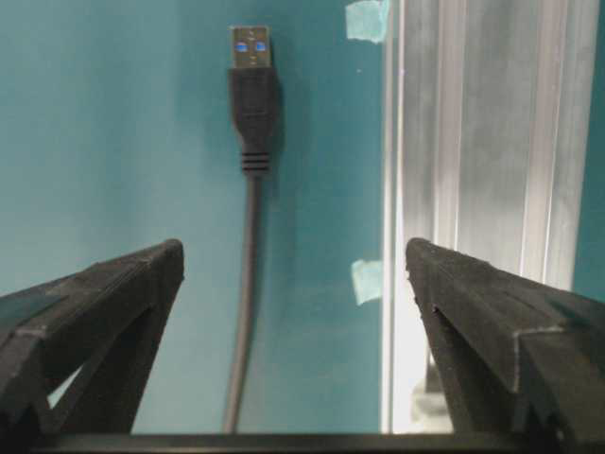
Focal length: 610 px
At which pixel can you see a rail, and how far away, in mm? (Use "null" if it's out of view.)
(473,189), 195mm

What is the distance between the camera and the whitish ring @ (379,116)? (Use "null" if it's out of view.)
null

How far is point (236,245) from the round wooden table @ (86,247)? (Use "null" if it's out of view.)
null

